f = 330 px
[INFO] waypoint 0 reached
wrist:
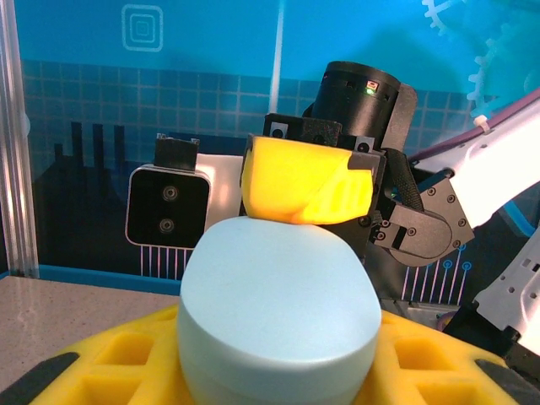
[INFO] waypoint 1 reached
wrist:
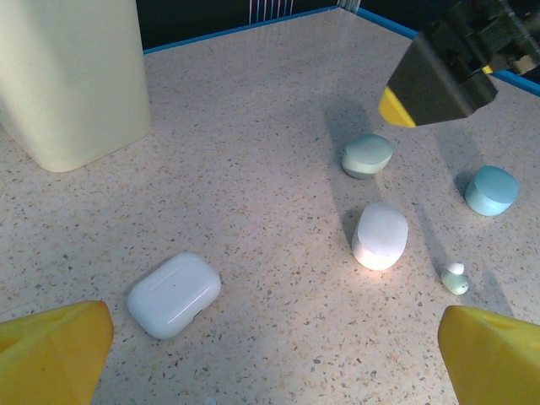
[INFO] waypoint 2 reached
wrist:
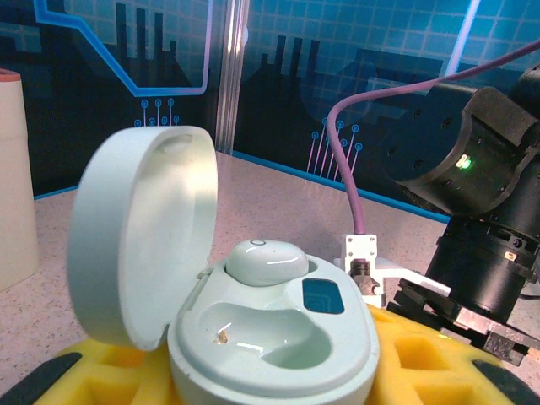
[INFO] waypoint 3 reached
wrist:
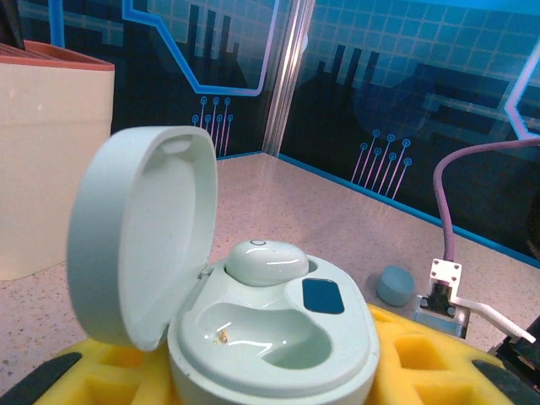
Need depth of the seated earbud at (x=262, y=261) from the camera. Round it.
Approximately 3 inches.
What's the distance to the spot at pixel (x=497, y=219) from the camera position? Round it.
The spot at pixel (x=497, y=219) sits about 26 inches away.
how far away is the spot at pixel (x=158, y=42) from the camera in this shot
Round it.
Roughly 22 inches.
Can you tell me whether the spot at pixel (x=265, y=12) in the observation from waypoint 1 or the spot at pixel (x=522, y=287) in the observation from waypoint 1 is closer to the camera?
Closer: the spot at pixel (x=522, y=287) in the observation from waypoint 1
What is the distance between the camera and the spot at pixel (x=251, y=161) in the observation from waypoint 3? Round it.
31 inches or so.
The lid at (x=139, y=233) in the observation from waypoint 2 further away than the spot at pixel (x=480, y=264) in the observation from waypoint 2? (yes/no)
no
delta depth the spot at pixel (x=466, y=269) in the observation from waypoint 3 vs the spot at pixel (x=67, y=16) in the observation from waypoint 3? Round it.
It's 3 inches deeper.
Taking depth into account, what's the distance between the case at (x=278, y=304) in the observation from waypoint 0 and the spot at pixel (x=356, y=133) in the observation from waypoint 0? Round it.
Straight line: 7 inches.
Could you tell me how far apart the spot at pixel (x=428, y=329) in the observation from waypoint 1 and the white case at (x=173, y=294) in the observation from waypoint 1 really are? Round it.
Roughly 7 inches.
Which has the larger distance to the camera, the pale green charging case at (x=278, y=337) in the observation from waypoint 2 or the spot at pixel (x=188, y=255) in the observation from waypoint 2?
The spot at pixel (x=188, y=255) in the observation from waypoint 2, by depth.
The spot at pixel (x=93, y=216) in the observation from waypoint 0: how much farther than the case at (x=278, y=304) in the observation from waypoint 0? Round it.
That's about 24 inches.
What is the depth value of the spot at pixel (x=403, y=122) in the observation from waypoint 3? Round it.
Close to 29 inches.
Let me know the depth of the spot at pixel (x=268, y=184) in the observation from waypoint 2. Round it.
Depth: 28 inches.
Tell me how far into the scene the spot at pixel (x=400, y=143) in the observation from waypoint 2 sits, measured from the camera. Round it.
I'd estimate 8 inches.
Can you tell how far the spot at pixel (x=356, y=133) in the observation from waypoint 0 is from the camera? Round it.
The spot at pixel (x=356, y=133) in the observation from waypoint 0 sits about 9 inches away.
